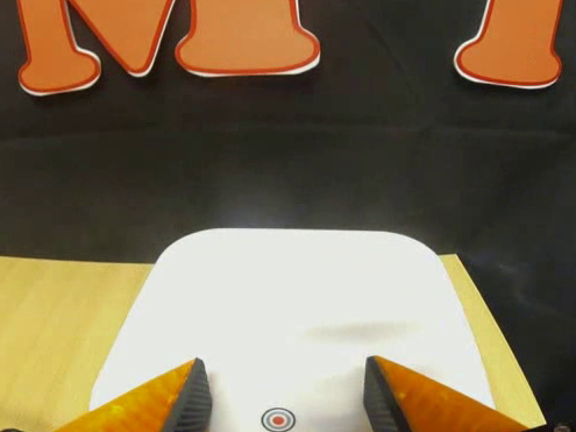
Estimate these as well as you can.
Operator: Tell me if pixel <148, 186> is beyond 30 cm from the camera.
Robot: Yep.
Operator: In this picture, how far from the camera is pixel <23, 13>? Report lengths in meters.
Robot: It's 0.257 m away.
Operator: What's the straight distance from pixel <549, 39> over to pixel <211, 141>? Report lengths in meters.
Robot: Straight line: 0.400 m.
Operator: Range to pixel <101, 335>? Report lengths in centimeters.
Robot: That's 45.7 cm.
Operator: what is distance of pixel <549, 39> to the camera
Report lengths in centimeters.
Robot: I'd estimate 28.6 cm.
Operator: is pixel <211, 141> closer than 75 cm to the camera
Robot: Yep.
